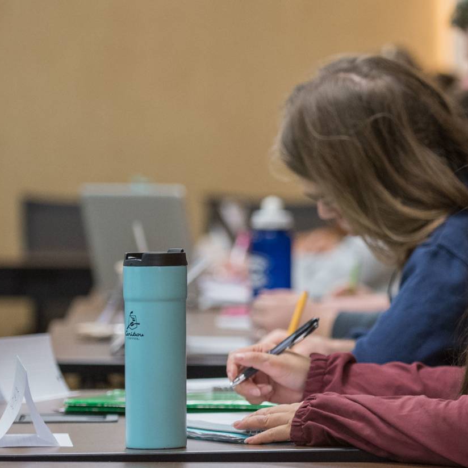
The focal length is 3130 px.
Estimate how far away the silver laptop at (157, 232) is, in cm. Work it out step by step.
Endpoints: (86, 238), (192, 239)
True span ≈ 20.5 cm
Apparent span = √((192 − 86)² + (239 − 238)²) = 106 px
Distance from the camera = focal length × true span ÷ apparent span = 3130 × 20.5 ÷ 106 = 605.3 cm
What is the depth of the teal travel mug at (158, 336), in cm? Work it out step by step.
Endpoints: (154, 252), (154, 449)
True span ≈ 20.8 cm
Apparent span = 449 − 252 = 197 px
Distance from the camera = focal length × true span ÷ apparent span = 3130 × 20.8 ÷ 197 = 330.5 cm
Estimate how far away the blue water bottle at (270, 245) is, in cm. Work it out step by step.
Endpoints: (271, 195), (269, 290)
True span ≈ 15.7 cm
Apparent span = √((271 − 269)² + (290 − 195)²) = 95 px
Distance from the camera = focal length × true span ÷ apparent span = 3130 × 15.7 ÷ 95 = 517.3 cm
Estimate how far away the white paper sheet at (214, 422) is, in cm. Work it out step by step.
Endpoints: (186, 414), (249, 414)
True span ≈ 7.0 cm
Apparent span = 249 − 186 = 63 px
Distance from the camera = focal length × true span ÷ apparent span = 3130 × 7.0 ÷ 63 = 347.8 cm
